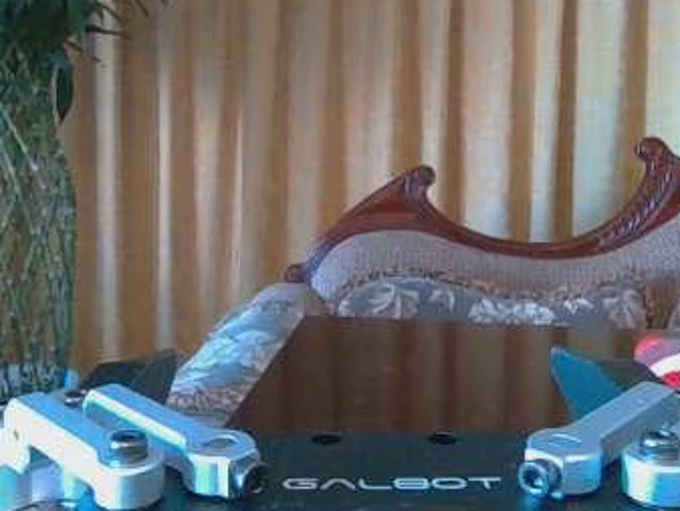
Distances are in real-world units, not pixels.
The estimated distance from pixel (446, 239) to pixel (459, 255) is 0.06 meters.
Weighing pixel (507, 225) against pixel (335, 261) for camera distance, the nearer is pixel (335, 261).
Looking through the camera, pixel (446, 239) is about 2.00 meters away.
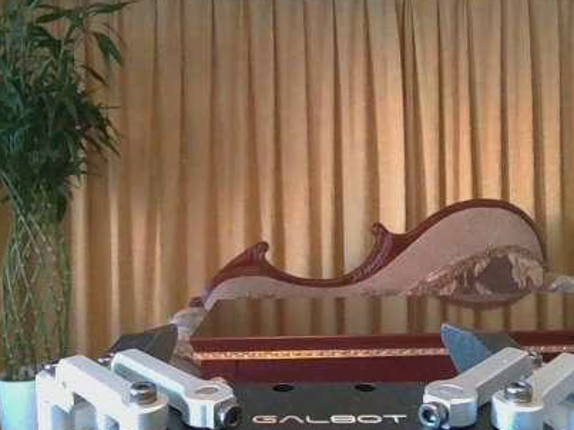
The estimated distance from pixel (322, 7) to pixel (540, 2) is 1.31 meters.
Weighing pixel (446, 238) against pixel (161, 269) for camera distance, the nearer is pixel (446, 238).
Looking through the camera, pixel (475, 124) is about 3.30 meters away.
